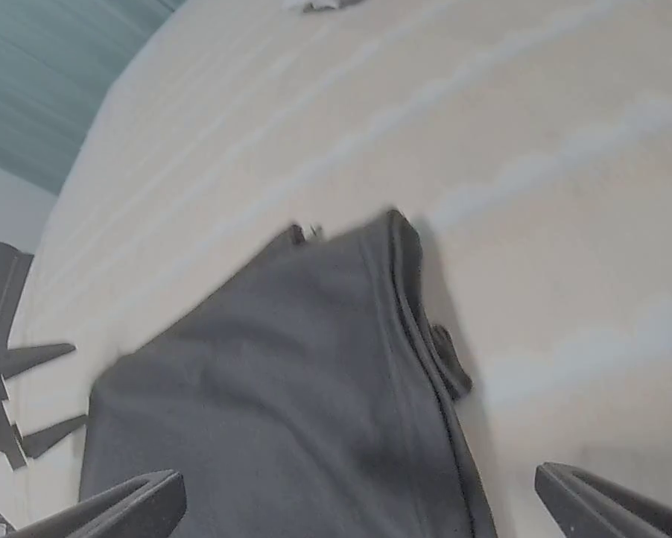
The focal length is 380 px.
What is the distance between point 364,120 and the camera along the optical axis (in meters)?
0.22

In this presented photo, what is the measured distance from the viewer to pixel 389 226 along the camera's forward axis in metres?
0.16

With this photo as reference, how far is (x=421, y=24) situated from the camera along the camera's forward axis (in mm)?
227

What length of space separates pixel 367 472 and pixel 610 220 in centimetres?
12.6

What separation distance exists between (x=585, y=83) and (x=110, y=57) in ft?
6.47

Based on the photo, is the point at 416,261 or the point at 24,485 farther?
the point at 24,485

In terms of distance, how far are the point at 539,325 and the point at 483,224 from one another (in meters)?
0.05

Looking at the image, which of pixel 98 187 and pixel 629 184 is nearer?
pixel 629 184

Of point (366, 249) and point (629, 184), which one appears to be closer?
point (629, 184)

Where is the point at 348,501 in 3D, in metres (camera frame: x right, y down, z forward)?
(0.004, 0.087, 0.130)

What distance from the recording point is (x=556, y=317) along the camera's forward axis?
0.393 feet

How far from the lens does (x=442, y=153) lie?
7.00 inches

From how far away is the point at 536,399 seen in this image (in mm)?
114

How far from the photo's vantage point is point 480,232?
151 mm

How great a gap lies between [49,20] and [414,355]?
2031 millimetres

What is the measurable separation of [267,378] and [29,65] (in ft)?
7.10

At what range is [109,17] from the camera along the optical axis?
1.32 metres

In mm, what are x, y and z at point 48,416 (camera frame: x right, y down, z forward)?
(-389, 194, 427)

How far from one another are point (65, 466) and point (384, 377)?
407 mm

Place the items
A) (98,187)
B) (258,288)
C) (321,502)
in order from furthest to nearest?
(98,187) > (258,288) > (321,502)

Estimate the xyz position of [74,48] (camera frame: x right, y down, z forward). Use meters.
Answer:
(-1.186, -1.003, 1.419)

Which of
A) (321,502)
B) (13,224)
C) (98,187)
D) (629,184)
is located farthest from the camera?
(13,224)

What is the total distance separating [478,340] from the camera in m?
0.14
